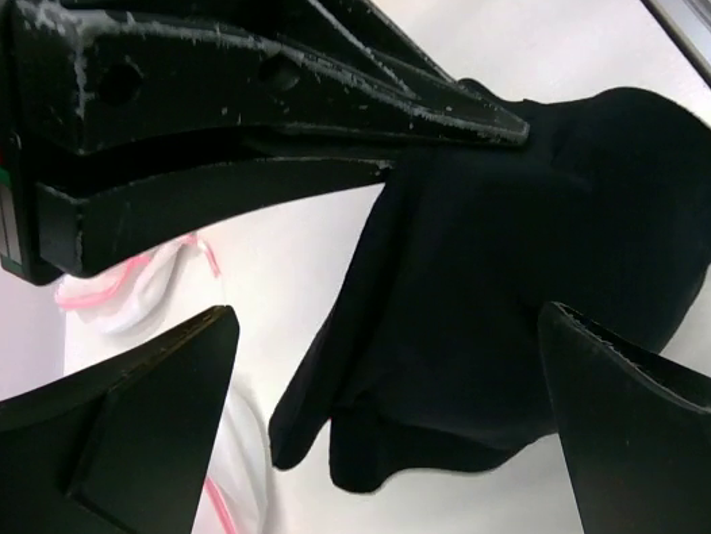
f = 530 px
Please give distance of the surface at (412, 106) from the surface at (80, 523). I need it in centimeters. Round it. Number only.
11

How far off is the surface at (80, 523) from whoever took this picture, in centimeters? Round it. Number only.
8

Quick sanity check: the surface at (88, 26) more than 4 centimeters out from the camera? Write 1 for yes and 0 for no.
1

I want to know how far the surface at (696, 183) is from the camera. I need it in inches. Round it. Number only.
6

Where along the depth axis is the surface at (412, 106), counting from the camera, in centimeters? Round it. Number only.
13

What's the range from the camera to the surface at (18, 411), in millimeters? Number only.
79

